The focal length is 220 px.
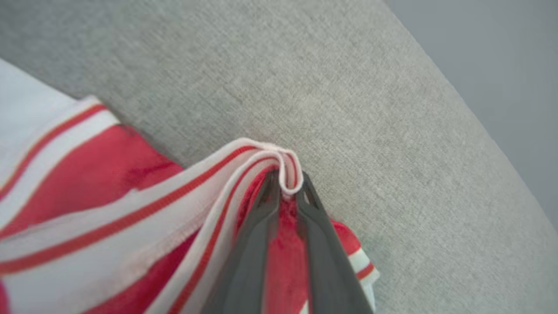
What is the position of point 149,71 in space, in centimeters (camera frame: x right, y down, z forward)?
(-5.4, -3.6, 8.9)

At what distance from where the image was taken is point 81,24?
0.270ft

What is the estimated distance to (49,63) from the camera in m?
0.080

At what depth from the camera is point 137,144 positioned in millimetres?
89

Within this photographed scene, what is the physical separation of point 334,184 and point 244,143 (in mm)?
50

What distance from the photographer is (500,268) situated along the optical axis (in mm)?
142

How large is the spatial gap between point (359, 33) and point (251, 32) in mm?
60

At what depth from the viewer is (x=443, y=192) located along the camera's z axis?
12.9 cm

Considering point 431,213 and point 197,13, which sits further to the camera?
point 431,213

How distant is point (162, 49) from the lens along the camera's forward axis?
9.0cm

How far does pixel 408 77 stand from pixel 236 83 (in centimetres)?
10.1

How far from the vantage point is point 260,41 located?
10.0cm

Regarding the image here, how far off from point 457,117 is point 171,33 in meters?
0.173

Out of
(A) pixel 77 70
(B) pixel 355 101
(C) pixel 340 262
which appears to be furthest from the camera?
(B) pixel 355 101

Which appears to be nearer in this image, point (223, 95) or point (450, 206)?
point (223, 95)

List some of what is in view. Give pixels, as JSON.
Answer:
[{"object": "garment", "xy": [109, 174]}]

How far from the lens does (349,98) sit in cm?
11.2

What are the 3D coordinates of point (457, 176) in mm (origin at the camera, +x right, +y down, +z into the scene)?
(113, 13, 132)
